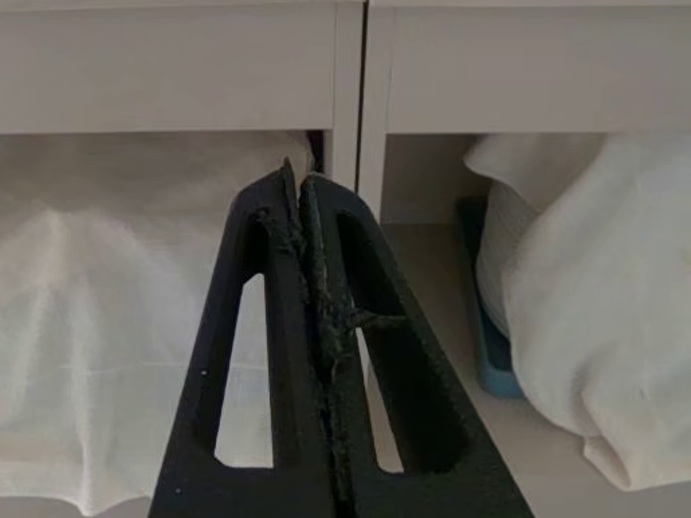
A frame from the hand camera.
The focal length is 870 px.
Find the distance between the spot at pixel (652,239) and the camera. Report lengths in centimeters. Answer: It's about 74.9 cm away.
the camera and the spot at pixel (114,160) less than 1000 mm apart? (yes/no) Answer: yes
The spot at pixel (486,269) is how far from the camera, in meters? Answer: 0.890 m.
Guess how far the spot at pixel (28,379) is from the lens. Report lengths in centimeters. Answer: Depth: 77.9 cm.
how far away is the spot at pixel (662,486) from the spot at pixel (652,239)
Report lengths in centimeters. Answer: Approximately 23.9 cm.
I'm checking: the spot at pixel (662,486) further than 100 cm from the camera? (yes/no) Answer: no
